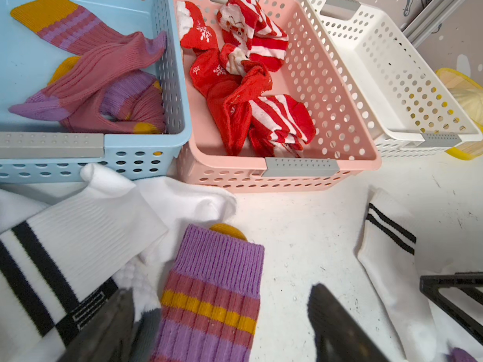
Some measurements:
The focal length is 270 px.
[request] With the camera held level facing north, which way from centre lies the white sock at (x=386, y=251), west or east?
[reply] east
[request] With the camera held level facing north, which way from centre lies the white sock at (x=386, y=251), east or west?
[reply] east
